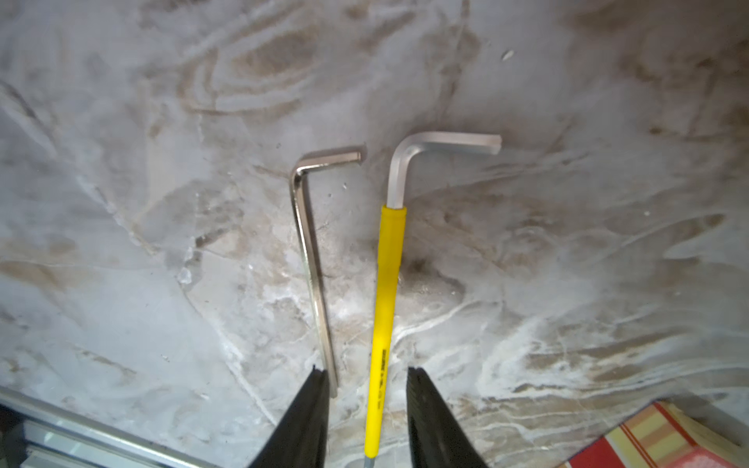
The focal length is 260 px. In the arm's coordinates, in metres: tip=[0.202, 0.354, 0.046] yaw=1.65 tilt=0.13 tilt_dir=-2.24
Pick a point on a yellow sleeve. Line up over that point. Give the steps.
Yellow sleeve: at (384, 304)
Going straight down, the gripper lands at: (376, 335)
Offset right in the image: about 0.003 m
Offset up in the image: about 0.017 m
Image right, in the arm's axes = (cos(yaw), sin(yaw)) = (cos(1.65), sin(1.65)) = (-0.079, 0.997)
Image up, in the arm's axes = (-sin(yaw), cos(yaw)) = (-0.997, -0.079)
Move = offset right * image right + offset up * image up = 0.003 * (-0.079, 0.997) + 0.017 * (-0.997, -0.079) = (-0.017, 0.002) m
New position = tip + move = (0.202, 0.354) + (-0.017, 0.002) = (0.185, 0.356) m
Length of the move = sqrt((-0.017)^2 + 0.002^2) = 0.017 m
Lined up to begin with (within 0.02 m)? 0.017 < 0.02, so yes
